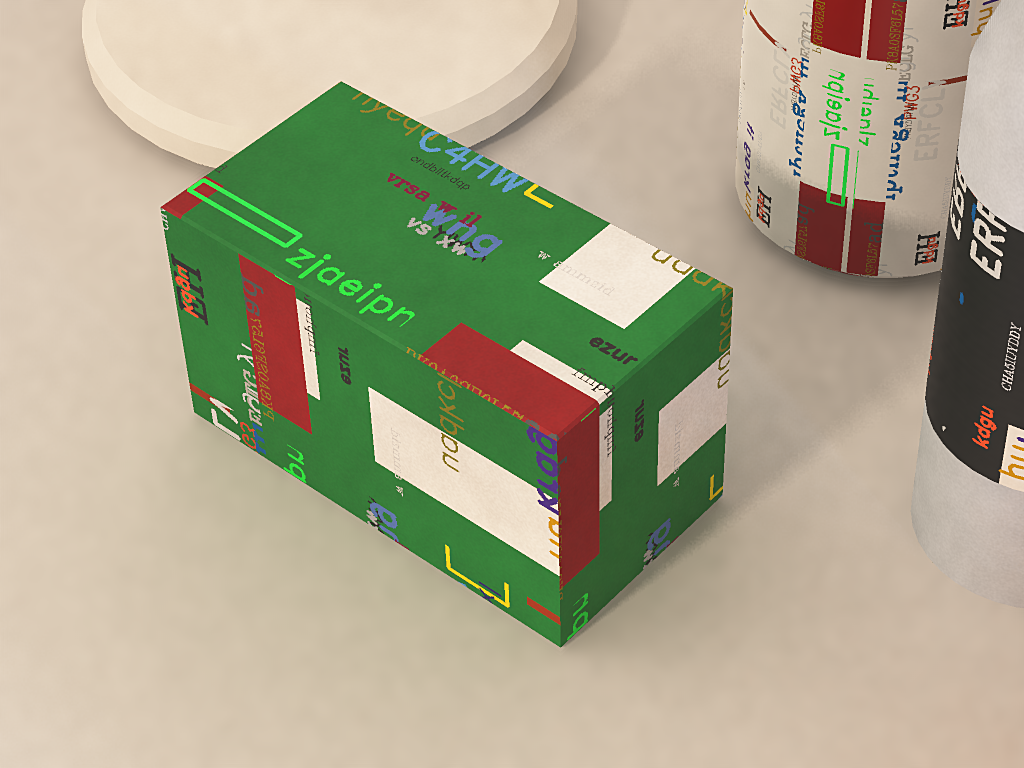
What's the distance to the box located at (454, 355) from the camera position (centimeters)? around 55.5 centimeters
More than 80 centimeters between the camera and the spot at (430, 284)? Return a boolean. false
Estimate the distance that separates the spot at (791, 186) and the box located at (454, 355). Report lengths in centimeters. around 14.6 centimeters
